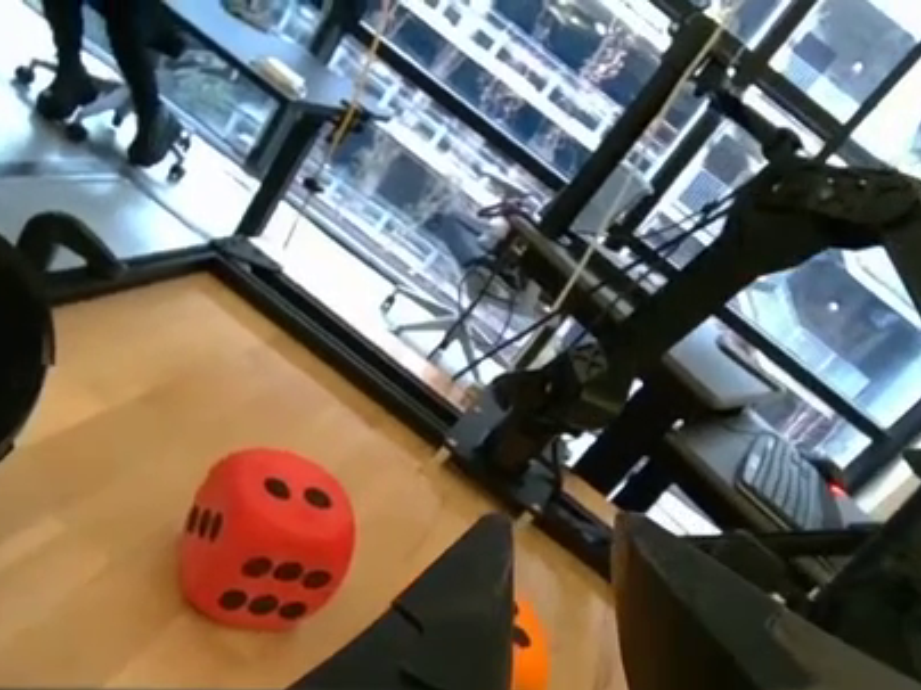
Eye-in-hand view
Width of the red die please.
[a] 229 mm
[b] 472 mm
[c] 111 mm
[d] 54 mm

c

